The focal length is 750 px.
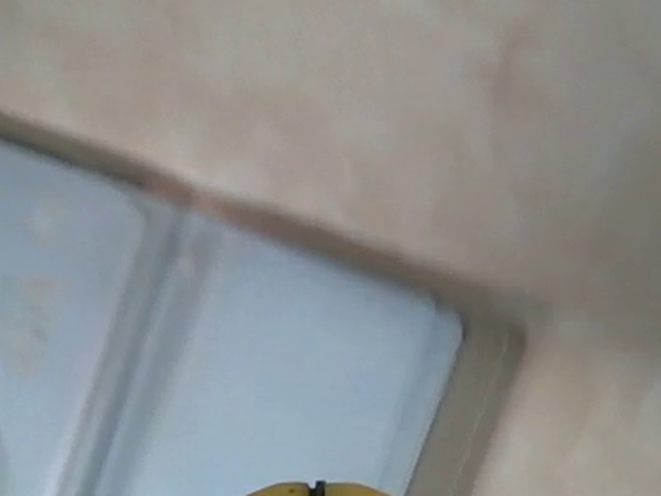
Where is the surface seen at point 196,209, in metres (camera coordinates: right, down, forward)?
(-0.033, -0.010, 0.186)

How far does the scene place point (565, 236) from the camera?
0.17 metres

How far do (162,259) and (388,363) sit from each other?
0.06 m

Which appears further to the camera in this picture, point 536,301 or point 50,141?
point 50,141

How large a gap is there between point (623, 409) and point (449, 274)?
4.7 cm

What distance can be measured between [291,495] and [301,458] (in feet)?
0.29

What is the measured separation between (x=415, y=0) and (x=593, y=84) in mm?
45

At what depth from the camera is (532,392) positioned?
0.17 m

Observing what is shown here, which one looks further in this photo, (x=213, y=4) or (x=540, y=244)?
(x=213, y=4)

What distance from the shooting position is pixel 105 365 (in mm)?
182

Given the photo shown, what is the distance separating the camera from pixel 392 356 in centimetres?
17.3

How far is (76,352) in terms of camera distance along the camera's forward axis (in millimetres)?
184

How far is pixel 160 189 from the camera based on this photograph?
0.19 metres

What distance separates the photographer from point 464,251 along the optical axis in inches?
6.72

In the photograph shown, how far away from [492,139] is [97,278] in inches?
4.00

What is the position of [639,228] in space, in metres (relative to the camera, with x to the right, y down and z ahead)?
(0.067, -0.004, 0.162)

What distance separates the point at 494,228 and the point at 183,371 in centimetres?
8.0

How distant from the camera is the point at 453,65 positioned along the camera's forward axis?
0.567ft

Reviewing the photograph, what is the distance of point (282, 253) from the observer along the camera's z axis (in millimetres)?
180

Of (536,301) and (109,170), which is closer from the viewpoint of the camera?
(536,301)

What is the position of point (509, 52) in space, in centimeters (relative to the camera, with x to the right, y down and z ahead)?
(4.1, -4.5, 17.0)
